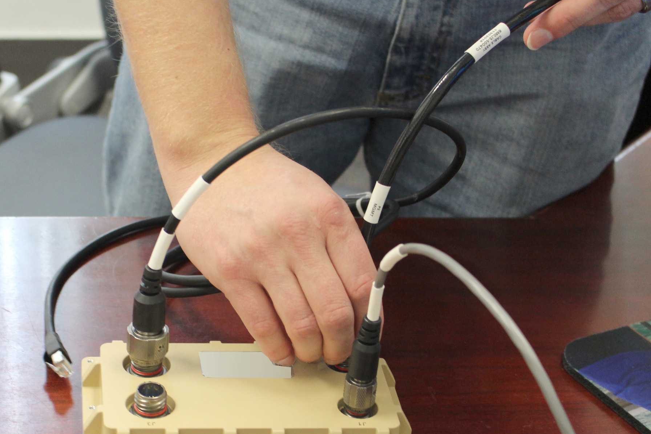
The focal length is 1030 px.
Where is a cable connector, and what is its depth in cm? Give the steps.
Pixel: (148, 326)
Edges: (145, 374), (151, 268)
Apparent span = sqrt((151 - 145)^2 + (374 - 268)^2) = 106 px
True span: about 6.2 cm
Distance from the camera = focal length * true span / apparent span = 1030 * 6.2 / 106 = 60.2 cm
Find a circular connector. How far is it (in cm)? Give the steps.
Pixel: (146, 351)
Edges: (132, 323), (149, 376)
Apparent span = sqrt((149 - 132)^2 + (376 - 323)^2) = 56 px
True span: about 3.3 cm
Distance from the camera = focal length * true span / apparent span = 1030 * 3.3 / 56 = 60.7 cm
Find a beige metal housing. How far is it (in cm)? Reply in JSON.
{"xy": [238, 428], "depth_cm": 58.7}
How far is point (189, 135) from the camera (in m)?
0.682
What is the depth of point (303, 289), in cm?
62.6
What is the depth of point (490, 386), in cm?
68.6
